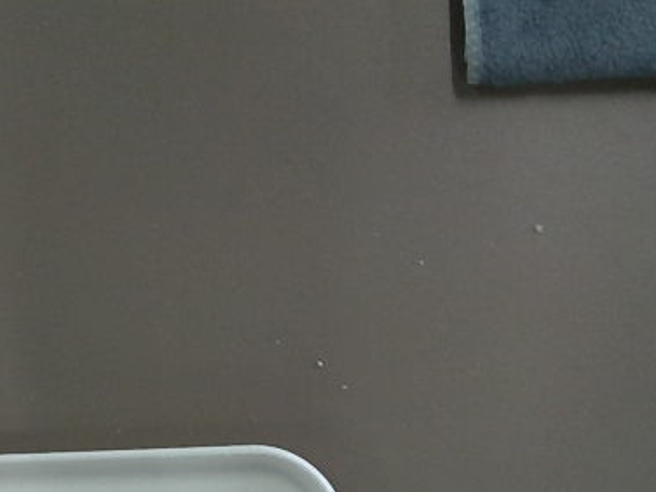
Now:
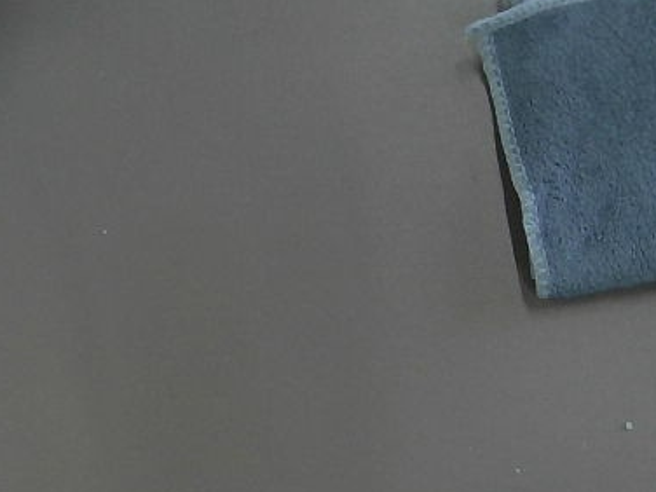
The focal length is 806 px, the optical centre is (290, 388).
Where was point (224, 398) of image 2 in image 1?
[130, 156]
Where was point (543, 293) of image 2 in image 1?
[473, 77]
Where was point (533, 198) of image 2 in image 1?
out of view
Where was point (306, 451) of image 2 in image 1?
[209, 220]
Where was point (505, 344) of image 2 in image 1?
[428, 130]
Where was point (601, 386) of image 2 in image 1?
[517, 184]
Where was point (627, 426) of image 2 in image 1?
[537, 229]
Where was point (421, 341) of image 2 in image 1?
[343, 117]
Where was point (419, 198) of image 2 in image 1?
out of view
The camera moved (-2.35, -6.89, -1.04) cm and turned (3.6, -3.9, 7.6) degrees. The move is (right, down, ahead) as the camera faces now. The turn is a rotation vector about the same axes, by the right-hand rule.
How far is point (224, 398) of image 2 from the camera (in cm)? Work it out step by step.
Match in image 1: (130, 156)
Lens distortion: small
Without the rotation = (130, 156) rotated by (-3.6, 3.9, -7.6) degrees = (163, 231)
Disparity in y = 231 - 398 = -167 px
Pixels from centre = 231 - 388 = -157 px
Depth = (focal length * move down - pixels from centre * move ahead) / disparity = (806 * (-6.89) - (-157) * (-1.04)) / (-167) = (-5553.34 - 163.28) / (-167) = -5716.62 / (-167) = 34.2 cm
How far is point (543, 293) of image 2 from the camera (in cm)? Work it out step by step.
Match in image 1: (473, 77)
Lens distortion: small
Without the rotation = (473, 77) rotated by (-3.6, 3.9, -7.6) degrees = (487, 105)
Disparity in y = 105 - 293 = -188 px
Pixels from centre = 105 - 388 = -283 px
Depth = (focal length * move down - pixels from centre * move ahead) / disparity = (806 * (-6.89) - (-283) * (-1.04)) / (-188) = (-5553.34 - 294.32) / (-188) = -5847.66 / (-188) = 31.1 cm
